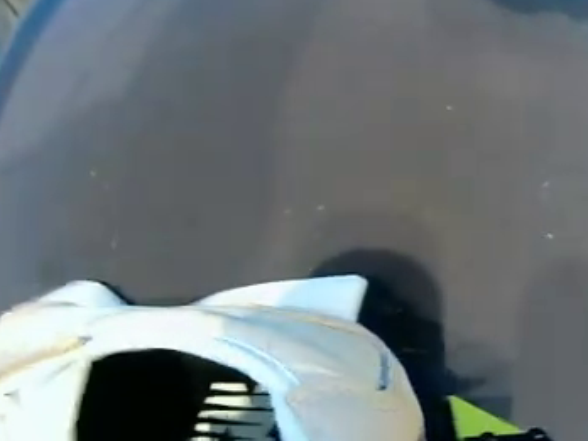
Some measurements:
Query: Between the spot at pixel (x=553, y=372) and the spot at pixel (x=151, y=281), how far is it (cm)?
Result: 22.1
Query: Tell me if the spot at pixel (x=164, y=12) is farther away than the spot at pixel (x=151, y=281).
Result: yes
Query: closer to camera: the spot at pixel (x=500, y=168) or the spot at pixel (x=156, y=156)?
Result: spot at pixel (x=500, y=168)
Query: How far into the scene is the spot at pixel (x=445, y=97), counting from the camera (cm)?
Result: 16.9
